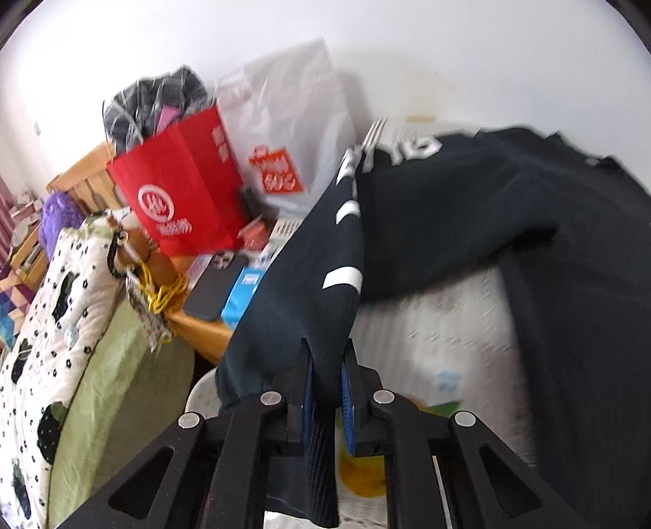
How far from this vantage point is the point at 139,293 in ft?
1.298

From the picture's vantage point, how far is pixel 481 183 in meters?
0.218

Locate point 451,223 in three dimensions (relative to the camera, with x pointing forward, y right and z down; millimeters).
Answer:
(195, 102, -34)

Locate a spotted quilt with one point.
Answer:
[48,332]

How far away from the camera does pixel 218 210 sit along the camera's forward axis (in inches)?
16.92

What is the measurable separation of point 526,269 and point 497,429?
11.5 cm

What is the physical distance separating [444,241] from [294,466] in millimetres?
180

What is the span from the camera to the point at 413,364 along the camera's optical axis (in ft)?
0.472

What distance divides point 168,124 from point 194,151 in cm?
7.9

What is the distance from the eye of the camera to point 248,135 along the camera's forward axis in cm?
38.1

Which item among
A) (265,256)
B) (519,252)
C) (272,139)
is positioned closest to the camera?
(519,252)

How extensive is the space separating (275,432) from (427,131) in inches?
17.13

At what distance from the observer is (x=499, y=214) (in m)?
0.173

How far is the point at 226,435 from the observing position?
61 mm

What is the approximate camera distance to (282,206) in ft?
1.607

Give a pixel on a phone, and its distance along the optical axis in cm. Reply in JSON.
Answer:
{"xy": [212, 290], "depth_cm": 41.2}

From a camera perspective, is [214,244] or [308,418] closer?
[308,418]

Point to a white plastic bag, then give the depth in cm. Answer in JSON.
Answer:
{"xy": [285, 125], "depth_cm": 36.9}

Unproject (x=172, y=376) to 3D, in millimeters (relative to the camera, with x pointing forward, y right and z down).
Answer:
(543, -390, 280)

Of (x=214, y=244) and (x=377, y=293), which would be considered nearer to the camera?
(x=377, y=293)

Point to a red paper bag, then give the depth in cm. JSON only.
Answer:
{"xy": [186, 194], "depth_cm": 40.1}
